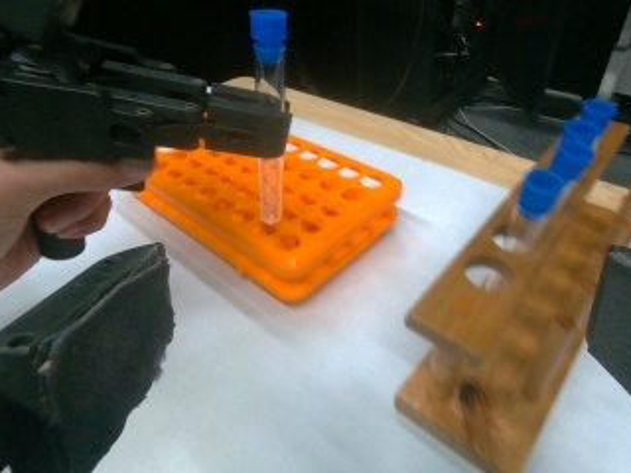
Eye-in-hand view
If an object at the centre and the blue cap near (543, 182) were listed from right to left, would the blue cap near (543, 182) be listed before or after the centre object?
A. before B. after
A. before
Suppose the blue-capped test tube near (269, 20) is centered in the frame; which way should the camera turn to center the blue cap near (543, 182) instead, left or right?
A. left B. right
B. right
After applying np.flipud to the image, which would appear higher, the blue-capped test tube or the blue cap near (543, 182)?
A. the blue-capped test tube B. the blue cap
B. the blue cap
